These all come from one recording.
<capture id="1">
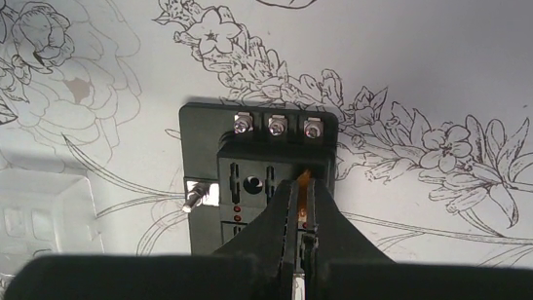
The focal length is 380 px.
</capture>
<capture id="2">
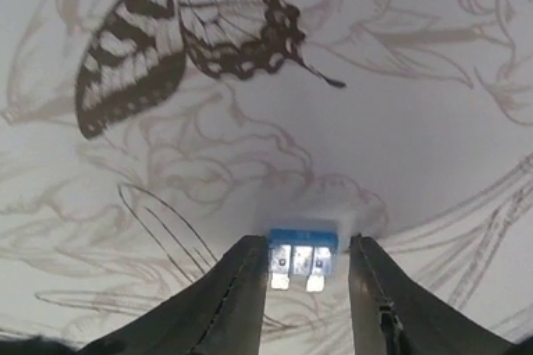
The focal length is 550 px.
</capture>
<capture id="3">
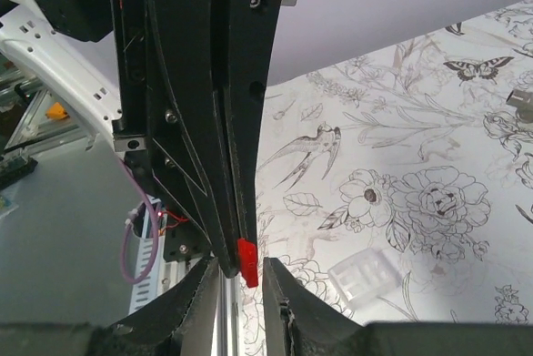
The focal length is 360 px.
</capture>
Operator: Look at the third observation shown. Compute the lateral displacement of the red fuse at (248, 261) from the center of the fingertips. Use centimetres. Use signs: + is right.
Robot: 0.7
